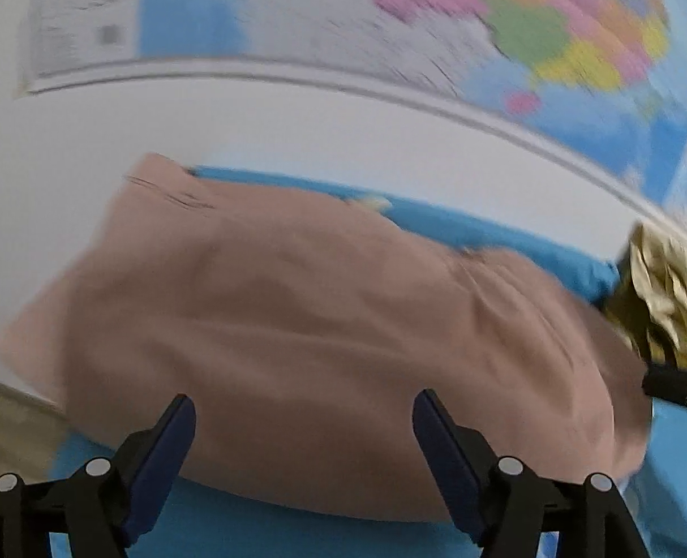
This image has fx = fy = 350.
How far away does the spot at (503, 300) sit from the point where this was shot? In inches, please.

8.0 inches

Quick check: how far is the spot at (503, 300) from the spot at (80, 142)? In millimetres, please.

406 millimetres

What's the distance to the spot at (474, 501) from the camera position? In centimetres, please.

6.6 centimetres

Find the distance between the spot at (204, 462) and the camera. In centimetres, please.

12.7 centimetres

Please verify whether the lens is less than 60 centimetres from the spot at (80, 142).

yes

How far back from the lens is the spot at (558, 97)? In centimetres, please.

25.1 centimetres

